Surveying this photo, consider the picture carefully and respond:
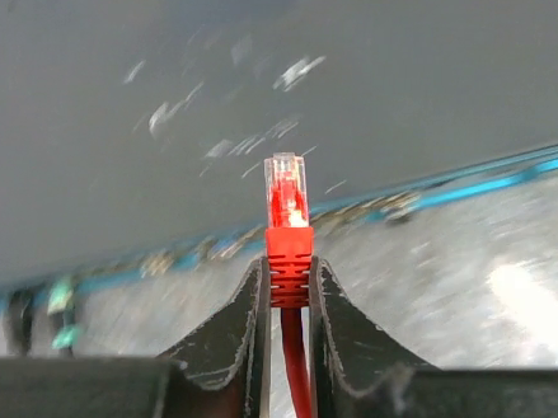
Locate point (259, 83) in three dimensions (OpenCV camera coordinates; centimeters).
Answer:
(-1.0, -6.9, 27.5)

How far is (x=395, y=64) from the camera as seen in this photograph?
262mm

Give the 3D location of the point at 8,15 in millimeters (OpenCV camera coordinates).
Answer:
(-173, -123, 322)

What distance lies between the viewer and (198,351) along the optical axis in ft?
0.268

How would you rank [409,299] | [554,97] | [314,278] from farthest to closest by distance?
[409,299] → [554,97] → [314,278]

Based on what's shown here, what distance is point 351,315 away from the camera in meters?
0.098

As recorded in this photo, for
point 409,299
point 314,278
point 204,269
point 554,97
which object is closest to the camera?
point 314,278

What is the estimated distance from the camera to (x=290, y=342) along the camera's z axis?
0.452 ft

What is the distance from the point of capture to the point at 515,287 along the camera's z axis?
261 mm

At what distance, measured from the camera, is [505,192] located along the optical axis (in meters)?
0.275

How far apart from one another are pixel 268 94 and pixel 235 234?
0.079 m

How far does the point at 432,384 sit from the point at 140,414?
0.067 ft

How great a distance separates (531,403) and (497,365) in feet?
0.822

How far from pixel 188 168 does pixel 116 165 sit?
0.139 ft

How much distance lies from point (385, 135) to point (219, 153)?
0.088 meters

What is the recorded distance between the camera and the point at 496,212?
273 mm

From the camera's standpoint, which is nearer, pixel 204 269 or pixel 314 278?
pixel 314 278

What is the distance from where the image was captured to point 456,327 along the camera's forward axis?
0.858ft

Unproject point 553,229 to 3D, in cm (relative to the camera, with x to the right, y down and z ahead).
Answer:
(15.0, 1.1, 26.5)

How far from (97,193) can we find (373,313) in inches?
6.47

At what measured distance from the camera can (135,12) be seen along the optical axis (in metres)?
0.304

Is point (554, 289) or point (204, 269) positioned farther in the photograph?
point (204, 269)

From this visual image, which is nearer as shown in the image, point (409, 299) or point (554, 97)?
point (554, 97)
